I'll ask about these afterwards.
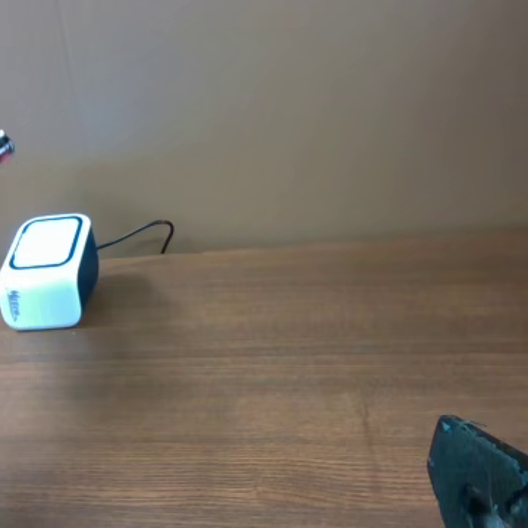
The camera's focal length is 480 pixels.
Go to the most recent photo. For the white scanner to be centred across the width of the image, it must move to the right.
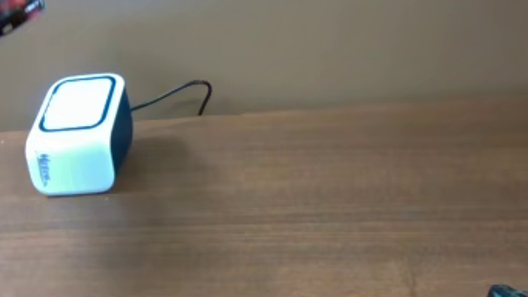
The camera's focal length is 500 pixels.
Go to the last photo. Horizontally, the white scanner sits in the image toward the left.
